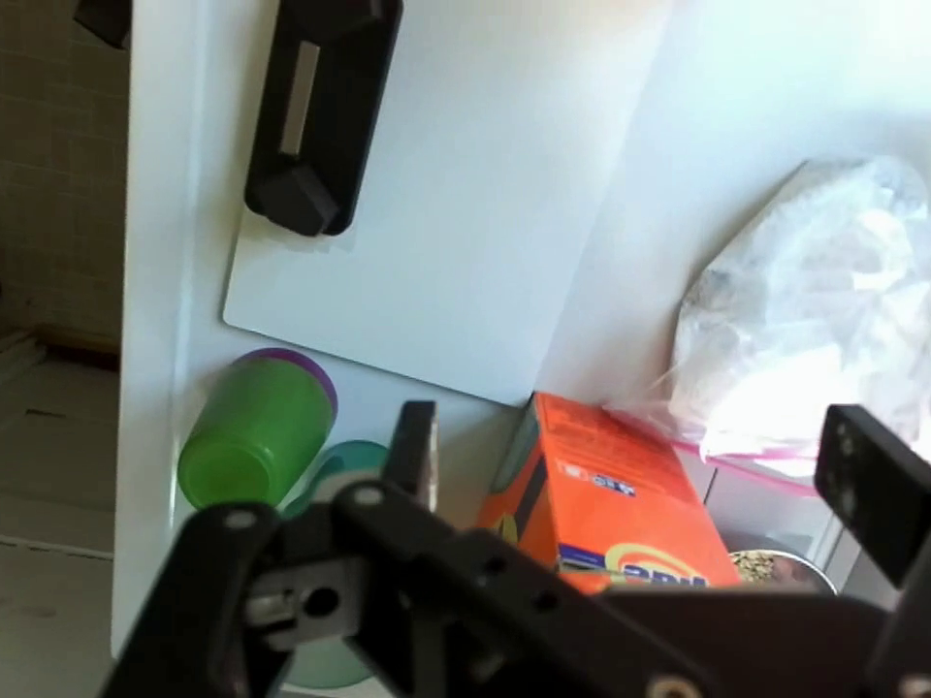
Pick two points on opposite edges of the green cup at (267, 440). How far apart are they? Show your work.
Actual span ≈ 6.6 cm
Endpoints: (204, 408), (310, 462)
Span in the image = √((310 − 204)² + (462 − 408)²) = 119 px
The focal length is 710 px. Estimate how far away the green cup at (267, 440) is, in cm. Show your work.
Depth = focal length × actual span / span in the image = 710 × 6.6 / 119 = 39.4 cm
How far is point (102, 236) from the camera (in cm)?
135.1
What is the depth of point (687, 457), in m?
0.485
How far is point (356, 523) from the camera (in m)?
0.109
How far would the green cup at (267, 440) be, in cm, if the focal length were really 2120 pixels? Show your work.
Depth = focal length × actual span / span in the image = 2120 × 6.6 / 119 = 117.6 cm
